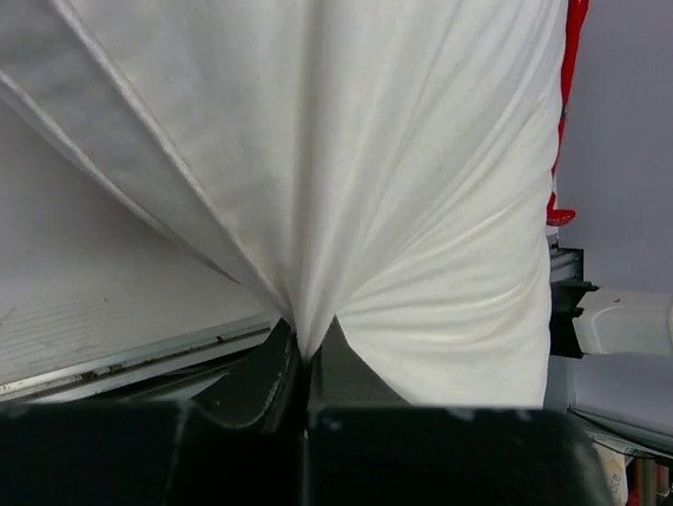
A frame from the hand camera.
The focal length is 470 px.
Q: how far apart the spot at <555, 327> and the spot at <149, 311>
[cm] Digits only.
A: 41.9
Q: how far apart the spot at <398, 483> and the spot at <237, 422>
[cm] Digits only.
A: 3.9
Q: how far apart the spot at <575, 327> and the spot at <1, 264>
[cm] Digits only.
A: 51.8
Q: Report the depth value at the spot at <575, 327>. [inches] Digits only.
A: 19.4
